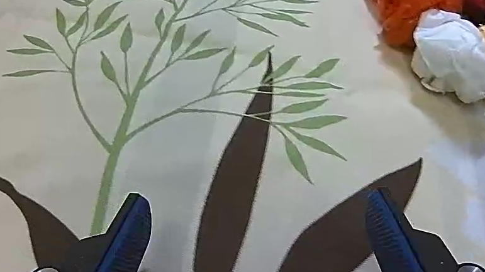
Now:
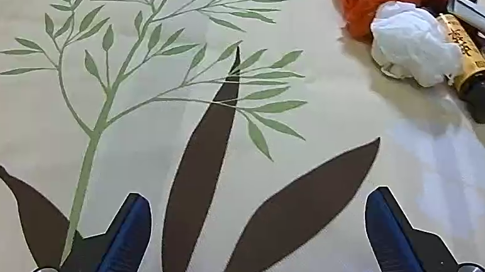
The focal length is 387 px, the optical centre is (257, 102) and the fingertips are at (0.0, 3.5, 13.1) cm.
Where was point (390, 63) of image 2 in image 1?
[433, 76]
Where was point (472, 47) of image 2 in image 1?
out of view
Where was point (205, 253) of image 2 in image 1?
out of view
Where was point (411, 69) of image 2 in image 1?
[454, 83]
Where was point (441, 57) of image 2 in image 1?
out of view
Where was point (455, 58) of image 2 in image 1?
out of view
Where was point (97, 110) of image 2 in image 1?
[115, 121]
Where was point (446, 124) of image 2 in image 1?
out of view
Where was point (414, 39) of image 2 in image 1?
[460, 53]
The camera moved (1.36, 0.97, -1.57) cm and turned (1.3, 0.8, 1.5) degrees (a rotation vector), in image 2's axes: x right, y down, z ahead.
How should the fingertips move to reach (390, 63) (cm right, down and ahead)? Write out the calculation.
Match in image 1: (433, 76)
Lens distortion: too large to triangulate
Depth by eye ≈ 19.5 cm
Right of the camera ≈ 7.1 cm
Down from the camera ≈ -2.1 cm
From the fingertips = (right, down, depth) − fingertips = (7.1, -2.1, 19.5) − (0.0, 3.5, 13.1) = (7.1, -5.6, 6.4) cm
Between the fingers? no
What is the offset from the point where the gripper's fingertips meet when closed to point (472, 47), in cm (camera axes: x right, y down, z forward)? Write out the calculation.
Match in image 1: out of view, so can't triangulate
Depth by eye ≈ 19.4 cm
Right of the camera ≈ 12.2 cm
Down from the camera ≈ -3.1 cm
From the fingertips = (right, down, depth) − fingertips = (12.2, -3.1, 19.4) − (0.0, 3.5, 13.1) = (12.2, -6.6, 6.3) cm
Between the fingers? no
